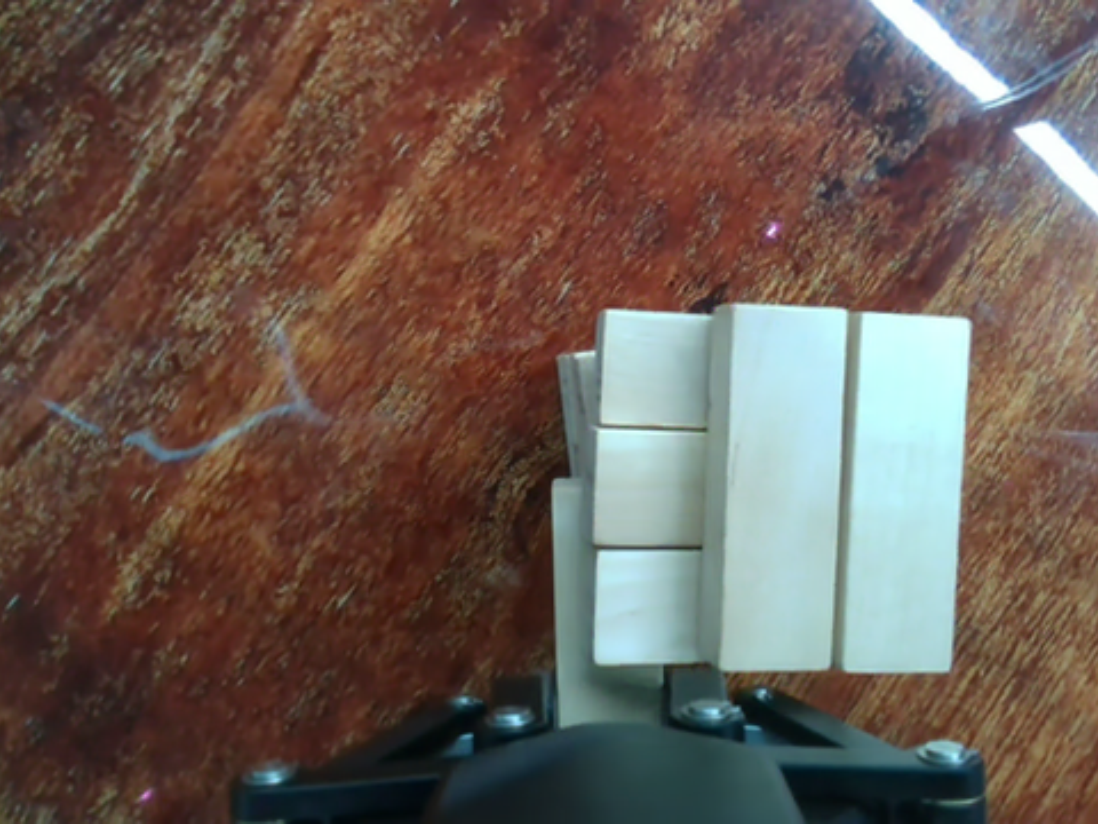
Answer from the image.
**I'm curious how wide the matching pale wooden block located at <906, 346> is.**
1.0 in

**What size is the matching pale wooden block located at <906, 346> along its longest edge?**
3.0 in

